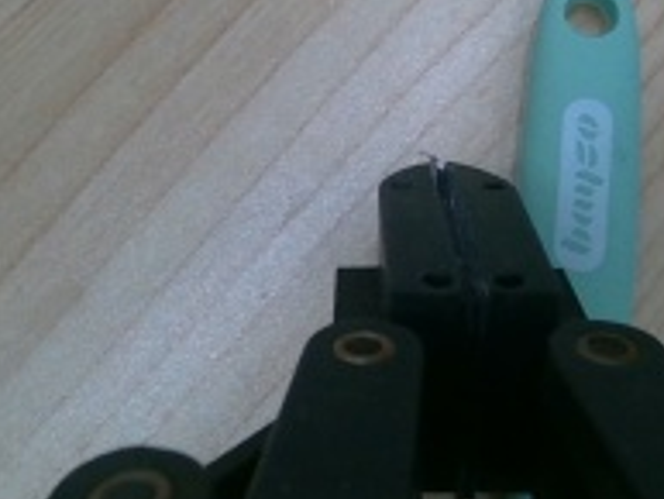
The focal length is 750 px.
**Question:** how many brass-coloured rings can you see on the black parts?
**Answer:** There are three brass-coloured rings.

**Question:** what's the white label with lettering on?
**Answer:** on the mint-green handle

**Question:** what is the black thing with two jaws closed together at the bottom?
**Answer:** It's the gripper.

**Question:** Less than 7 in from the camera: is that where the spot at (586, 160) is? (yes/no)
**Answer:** Yes.

